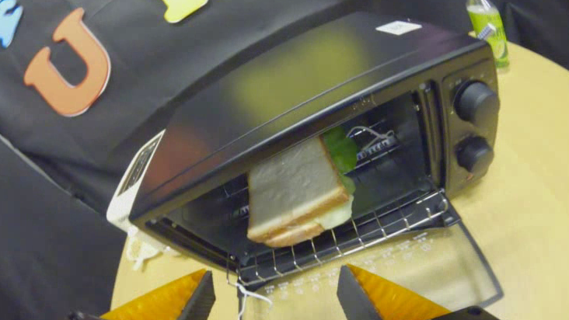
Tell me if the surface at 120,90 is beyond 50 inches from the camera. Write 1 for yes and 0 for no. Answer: 0
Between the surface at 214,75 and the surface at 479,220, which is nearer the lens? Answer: The surface at 479,220
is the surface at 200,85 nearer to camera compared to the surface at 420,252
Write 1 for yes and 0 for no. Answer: 0
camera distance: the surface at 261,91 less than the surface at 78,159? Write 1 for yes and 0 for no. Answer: 1
